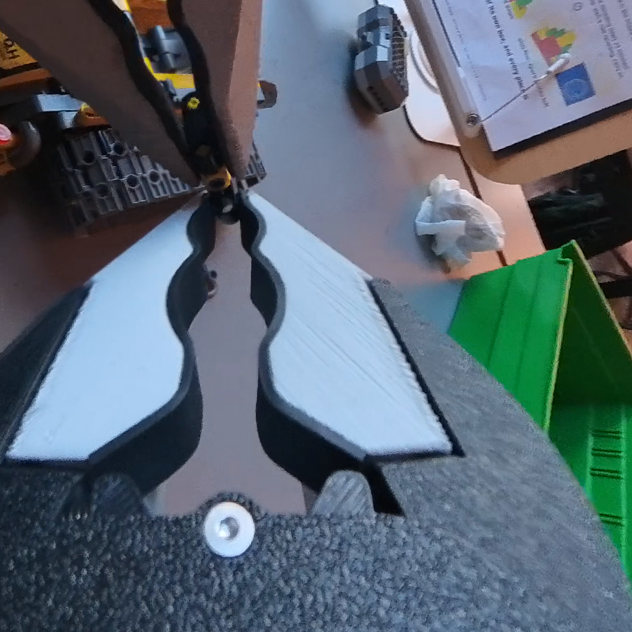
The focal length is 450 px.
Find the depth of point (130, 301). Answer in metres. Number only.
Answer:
0.086
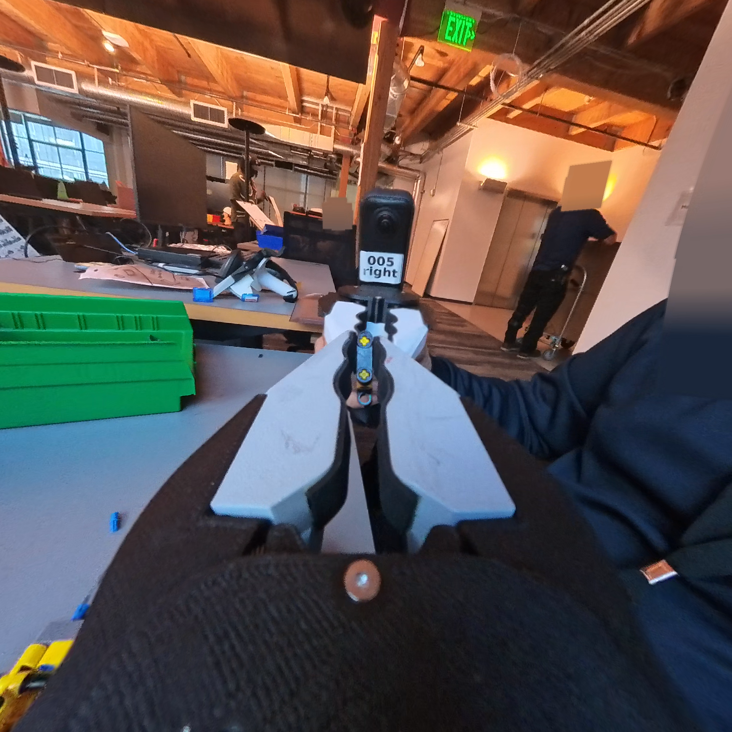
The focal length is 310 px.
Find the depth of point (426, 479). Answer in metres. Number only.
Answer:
0.070
